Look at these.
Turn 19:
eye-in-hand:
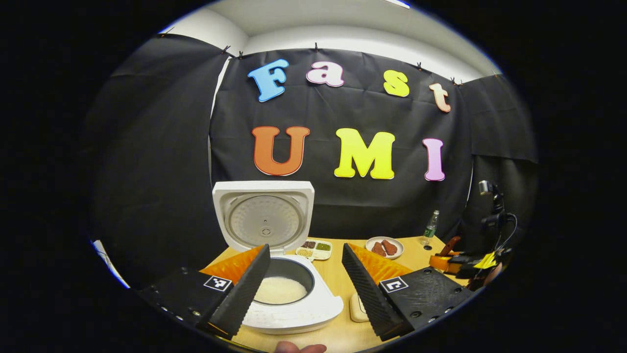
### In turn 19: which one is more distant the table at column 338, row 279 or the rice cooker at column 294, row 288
the table

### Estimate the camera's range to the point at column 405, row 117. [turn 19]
roughly 725 millimeters

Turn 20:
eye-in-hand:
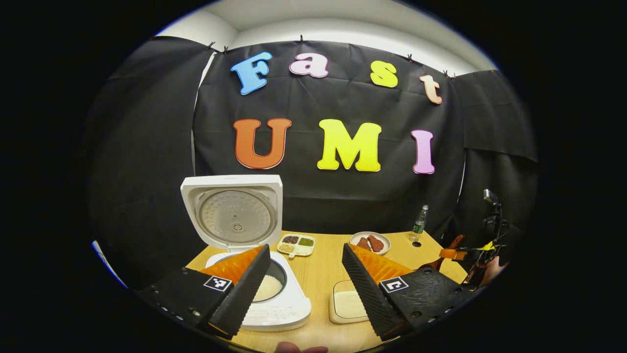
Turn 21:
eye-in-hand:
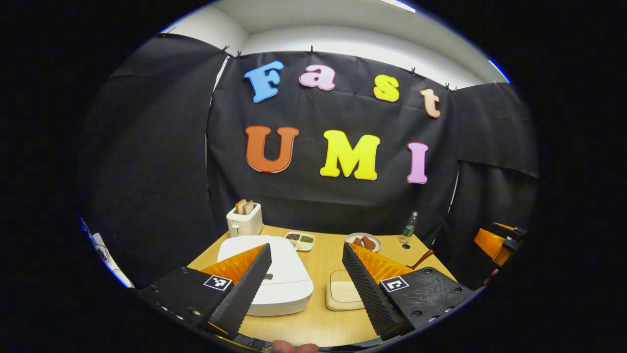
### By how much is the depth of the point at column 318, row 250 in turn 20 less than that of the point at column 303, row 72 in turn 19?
129 millimeters

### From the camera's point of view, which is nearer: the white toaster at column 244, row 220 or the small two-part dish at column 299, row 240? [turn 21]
the white toaster

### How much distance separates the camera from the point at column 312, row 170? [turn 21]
roughly 889 millimeters

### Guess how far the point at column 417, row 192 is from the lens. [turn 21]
roughly 818 millimeters

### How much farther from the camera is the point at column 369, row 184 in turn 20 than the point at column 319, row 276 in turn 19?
474 millimeters

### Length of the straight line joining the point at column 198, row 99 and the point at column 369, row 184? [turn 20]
roughly 1146 millimeters

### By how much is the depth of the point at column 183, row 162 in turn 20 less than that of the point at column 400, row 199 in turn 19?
151 millimeters

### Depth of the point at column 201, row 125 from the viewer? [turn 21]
roughly 705 millimeters

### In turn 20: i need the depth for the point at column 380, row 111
roughly 719 millimeters

